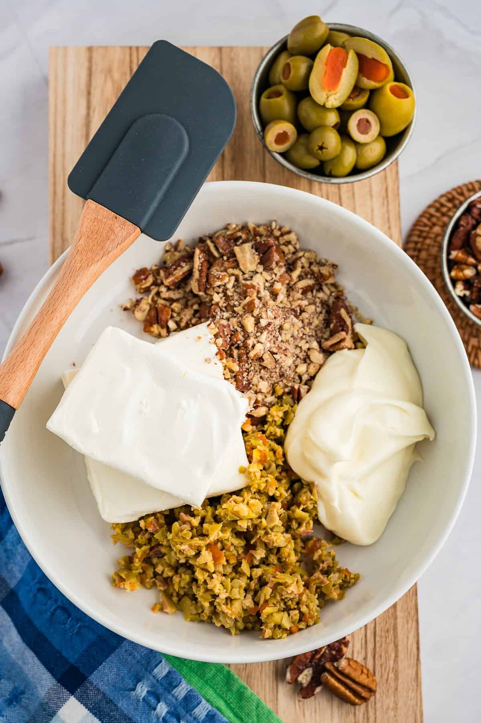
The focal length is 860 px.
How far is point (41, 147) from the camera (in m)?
0.59
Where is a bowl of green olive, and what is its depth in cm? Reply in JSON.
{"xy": [333, 102], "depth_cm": 44.8}
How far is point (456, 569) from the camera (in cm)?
57.5
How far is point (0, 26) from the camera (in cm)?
58.5
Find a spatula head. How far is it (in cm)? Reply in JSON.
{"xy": [157, 142], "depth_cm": 43.0}
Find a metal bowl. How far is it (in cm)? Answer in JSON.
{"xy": [391, 142], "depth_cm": 47.7}
